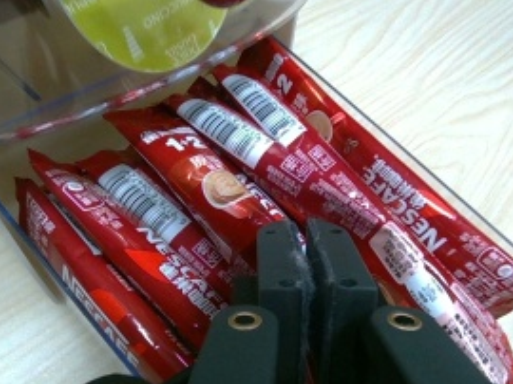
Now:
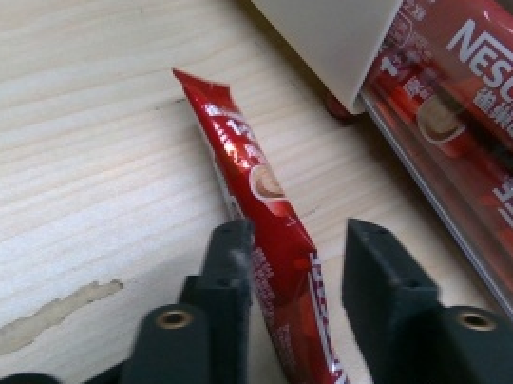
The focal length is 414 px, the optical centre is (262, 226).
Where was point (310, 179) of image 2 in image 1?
[48, 367]
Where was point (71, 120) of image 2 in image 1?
out of view
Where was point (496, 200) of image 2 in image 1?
out of view
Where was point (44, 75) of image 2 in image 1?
out of view
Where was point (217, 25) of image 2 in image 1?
out of view
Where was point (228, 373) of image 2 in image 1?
on the gripper
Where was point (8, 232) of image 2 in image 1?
out of view
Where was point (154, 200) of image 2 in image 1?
out of view
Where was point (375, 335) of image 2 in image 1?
on the gripper
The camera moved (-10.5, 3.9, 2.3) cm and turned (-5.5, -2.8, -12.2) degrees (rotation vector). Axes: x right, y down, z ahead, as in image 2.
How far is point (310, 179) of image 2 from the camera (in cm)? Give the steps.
In image 1: (48, 367)
Lens distortion: small
With the camera's turn undone = (48, 367) rotated by (5.5, 2.8, 12.2) degrees = (58, 278)
Disparity in x = 58 − 310 = -252 px
Pixels from centre = 58 − 262 = -204 px
Depth = (focal length × move right − pixels from centre × move ahead) ÷ disparity = (414 × (-10.5) − (-204) × 2.3) ÷ (-252) = (-4347 − (-469.2)) ÷ (-252) = -3877.8 ÷ (-252) = 15.4 cm
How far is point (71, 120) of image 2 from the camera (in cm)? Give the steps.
In image 1: out of view, so can't triangulate
Estimated depth ≈ 14.6 cm
